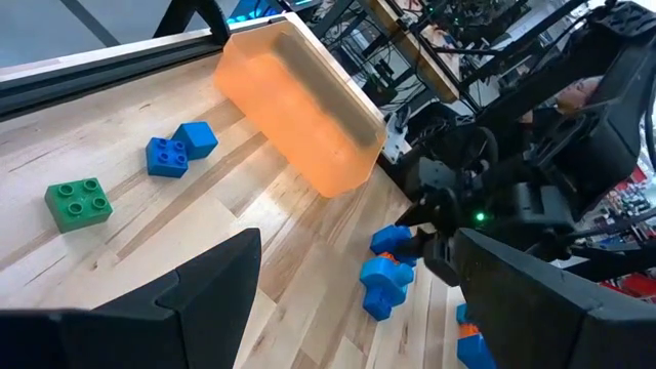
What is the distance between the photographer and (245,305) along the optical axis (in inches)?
3.57

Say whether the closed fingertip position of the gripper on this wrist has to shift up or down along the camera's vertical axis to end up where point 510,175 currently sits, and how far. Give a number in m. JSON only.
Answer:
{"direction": "up", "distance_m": 0.032}

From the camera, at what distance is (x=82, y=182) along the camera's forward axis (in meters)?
0.253

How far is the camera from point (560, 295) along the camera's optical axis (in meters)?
0.064

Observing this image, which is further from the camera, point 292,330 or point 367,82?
point 367,82

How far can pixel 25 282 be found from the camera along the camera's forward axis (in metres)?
0.219

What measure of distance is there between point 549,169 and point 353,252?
0.256 meters

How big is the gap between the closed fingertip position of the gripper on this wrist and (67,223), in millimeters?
238

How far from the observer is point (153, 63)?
37.2cm

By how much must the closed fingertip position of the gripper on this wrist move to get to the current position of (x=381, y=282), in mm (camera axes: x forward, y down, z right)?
(319, 103, 57)

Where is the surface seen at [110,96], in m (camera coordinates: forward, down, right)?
(0.326, -0.090, -0.218)

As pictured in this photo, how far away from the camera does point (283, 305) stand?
1.131ft

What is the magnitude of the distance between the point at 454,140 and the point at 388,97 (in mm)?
2355

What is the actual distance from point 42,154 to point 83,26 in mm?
1468

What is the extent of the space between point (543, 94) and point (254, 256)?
0.547m

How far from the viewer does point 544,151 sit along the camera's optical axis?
325mm

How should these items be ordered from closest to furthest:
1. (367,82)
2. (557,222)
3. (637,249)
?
(557,222) → (637,249) → (367,82)

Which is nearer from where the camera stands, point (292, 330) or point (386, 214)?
point (292, 330)

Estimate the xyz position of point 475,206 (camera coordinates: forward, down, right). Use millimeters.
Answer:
(372, 21, 163)

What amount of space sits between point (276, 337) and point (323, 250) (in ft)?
0.428

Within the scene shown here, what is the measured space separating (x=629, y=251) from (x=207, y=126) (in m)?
0.710

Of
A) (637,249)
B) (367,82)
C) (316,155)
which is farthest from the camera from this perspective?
(367,82)

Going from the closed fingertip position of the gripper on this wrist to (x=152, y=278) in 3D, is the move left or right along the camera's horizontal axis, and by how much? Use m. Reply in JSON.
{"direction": "left", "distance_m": 0.157}

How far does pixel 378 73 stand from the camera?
279.2cm

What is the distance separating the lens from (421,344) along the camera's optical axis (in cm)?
46.5

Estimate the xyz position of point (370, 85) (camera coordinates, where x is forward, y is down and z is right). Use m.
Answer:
(2.741, -0.841, 0.333)

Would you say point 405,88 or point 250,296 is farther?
point 405,88
